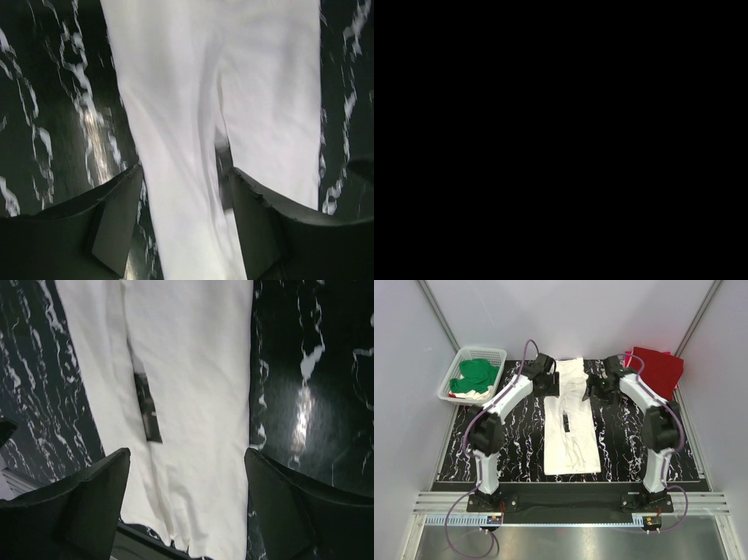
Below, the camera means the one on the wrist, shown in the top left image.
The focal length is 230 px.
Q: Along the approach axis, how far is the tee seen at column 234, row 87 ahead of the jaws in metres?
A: 0.132 m
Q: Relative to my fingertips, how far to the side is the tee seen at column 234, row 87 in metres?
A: 0.053 m to the right
